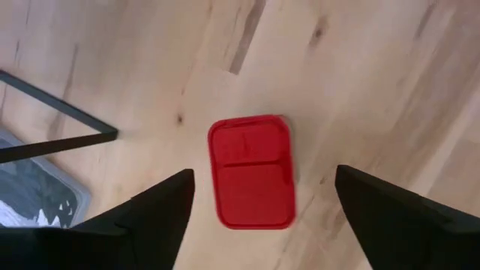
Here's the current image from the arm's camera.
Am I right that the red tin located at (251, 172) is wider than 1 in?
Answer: Yes
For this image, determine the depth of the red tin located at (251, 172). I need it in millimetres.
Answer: Approximately 137 mm
